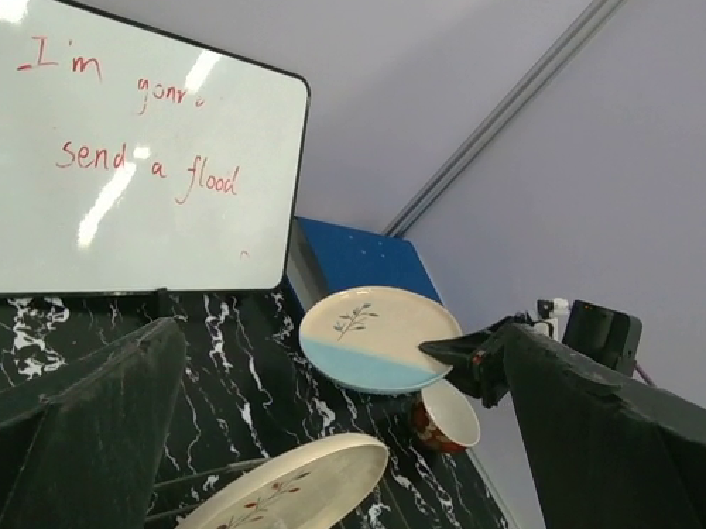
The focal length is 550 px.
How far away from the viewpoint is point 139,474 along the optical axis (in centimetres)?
11.7

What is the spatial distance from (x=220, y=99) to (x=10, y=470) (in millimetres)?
643

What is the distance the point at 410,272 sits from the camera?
1032 mm

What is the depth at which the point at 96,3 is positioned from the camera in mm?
561

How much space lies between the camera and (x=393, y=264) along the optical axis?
101.0 centimetres

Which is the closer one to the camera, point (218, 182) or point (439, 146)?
point (218, 182)

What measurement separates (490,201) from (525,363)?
914 millimetres

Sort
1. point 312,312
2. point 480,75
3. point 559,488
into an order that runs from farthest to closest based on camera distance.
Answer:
point 480,75 > point 312,312 > point 559,488

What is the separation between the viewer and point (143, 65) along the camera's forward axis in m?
0.593

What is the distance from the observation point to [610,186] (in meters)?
0.872

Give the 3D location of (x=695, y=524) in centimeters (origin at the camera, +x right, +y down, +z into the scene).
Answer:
(4.3, 3.3, 6.8)

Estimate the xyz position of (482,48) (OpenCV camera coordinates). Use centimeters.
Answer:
(20.3, -33.9, 86.1)

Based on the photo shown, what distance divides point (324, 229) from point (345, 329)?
24.2 centimetres

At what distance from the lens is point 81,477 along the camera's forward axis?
0.091 m

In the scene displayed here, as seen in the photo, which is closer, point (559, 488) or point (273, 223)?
point (559, 488)

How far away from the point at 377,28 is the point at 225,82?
228mm

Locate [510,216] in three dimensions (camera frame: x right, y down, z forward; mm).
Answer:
(281, -86, 982)

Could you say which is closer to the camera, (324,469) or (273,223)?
(324,469)

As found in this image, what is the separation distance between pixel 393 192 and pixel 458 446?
1.597 ft

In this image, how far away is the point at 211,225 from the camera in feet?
2.265

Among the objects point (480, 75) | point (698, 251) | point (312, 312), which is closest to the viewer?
point (312, 312)

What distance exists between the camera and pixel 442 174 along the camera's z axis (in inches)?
41.63

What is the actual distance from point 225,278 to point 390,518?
0.367 metres
